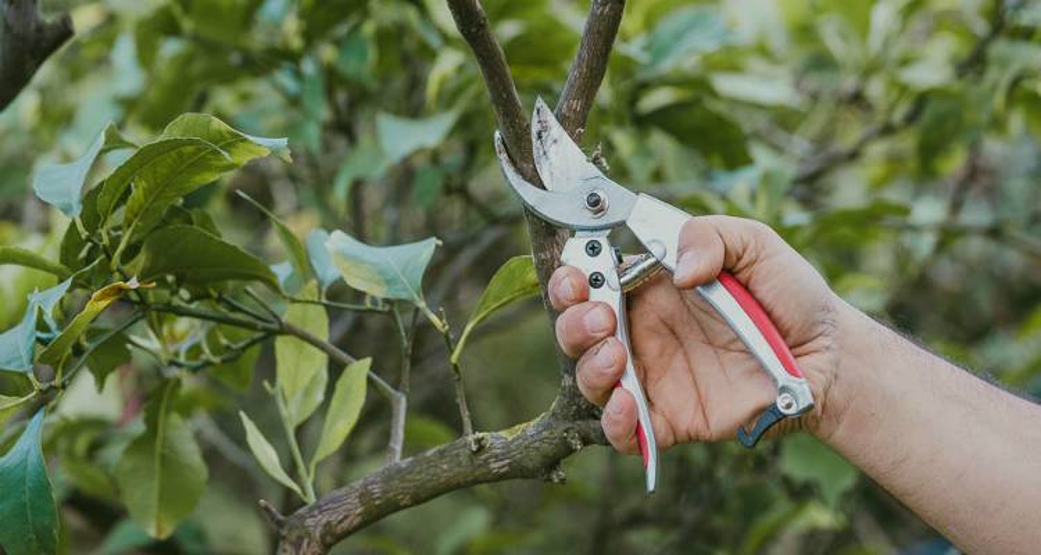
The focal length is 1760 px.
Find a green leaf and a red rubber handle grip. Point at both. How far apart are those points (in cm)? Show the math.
Green leaf: pixel (188, 168), depth ≈ 84.7 cm
Red rubber handle grip: pixel (761, 322), depth ≈ 84.6 cm
Offset in the image plane ≈ 28.6 cm
Depth offset = 84.7 - 84.6 = 0.1 cm
Distance = sqrt(offset in the image plane^2 + depth offset^2) = sqrt(28.6^2 + 0.1^2) = 28.6 cm
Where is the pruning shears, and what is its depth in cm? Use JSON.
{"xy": [659, 240], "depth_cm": 85.8}
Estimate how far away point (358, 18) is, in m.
1.253
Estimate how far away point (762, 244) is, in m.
0.882
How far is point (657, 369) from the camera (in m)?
0.938
